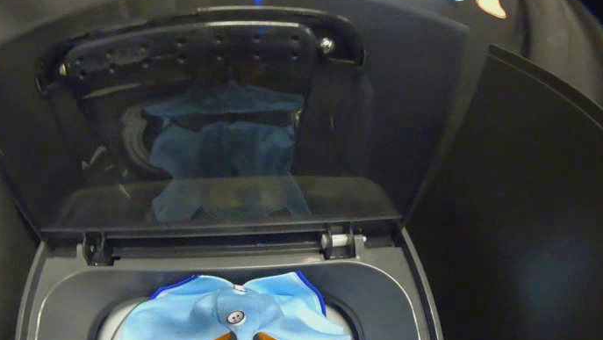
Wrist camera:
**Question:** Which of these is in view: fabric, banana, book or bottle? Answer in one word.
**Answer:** Fabric

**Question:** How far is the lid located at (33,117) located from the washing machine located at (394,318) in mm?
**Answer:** 371 mm.

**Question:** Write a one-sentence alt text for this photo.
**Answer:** Light-blue fabric with a button sits in the opening of a grey machine beneath its raised dark lid.

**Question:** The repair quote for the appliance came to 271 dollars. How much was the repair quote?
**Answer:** The repair quote was 271 dollars.

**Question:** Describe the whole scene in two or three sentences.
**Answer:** A dark, glossy lid stands open on a grey machine with a rounded opening. Light-blue fabric with darker blue edging and a button lies in the opening, and its reflection shows in the lid. The surroundings are mostly dark.

